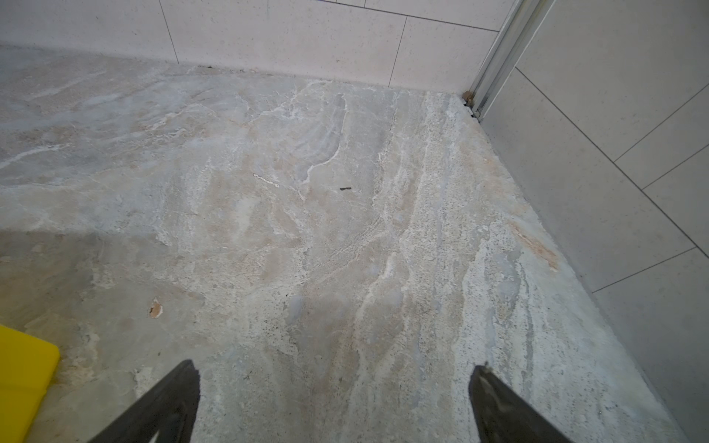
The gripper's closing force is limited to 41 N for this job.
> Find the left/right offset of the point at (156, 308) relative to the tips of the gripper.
Left: 11.6 centimeters
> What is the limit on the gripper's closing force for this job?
The closing force is limited to 41 N.
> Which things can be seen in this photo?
Marbled stone-like surface, pale panelled walls, yellow object, dark gripper fingers, small bits of debris
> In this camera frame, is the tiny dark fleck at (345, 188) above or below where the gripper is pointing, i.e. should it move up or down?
Up
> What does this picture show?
It shows a mostly bare, grey-beige marbled surface meeting pale panelled walls, with a yellow object at the left edge and two dark gripper fingertips at the bottom.
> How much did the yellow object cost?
I can't tell its price from a photo.
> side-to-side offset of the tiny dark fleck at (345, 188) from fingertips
Right: 0.5 centimeters
